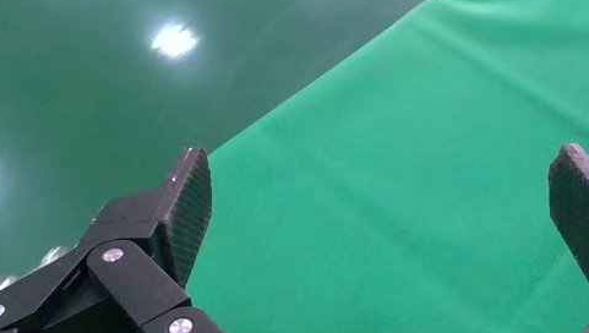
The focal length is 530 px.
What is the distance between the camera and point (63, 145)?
0.592 m

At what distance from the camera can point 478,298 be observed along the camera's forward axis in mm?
489

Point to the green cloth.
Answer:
[512, 118]

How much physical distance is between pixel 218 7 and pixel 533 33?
1.340ft

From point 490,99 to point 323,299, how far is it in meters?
0.301

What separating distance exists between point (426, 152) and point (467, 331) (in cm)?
18.8

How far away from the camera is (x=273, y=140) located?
22.98 inches

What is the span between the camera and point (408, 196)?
54.2 centimetres

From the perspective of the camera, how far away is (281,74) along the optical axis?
2.091 ft

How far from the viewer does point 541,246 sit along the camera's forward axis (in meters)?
0.506

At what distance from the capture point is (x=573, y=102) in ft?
1.940

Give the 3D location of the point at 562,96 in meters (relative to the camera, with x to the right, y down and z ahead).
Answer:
(0.316, -0.083, 0.596)

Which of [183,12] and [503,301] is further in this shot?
[183,12]

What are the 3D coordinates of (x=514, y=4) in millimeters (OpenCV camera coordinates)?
(296, -218, 680)

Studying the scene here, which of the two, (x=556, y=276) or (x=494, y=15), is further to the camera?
(x=494, y=15)

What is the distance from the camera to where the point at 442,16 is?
0.671 metres

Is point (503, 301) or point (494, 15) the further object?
point (494, 15)

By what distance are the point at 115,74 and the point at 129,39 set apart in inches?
2.21
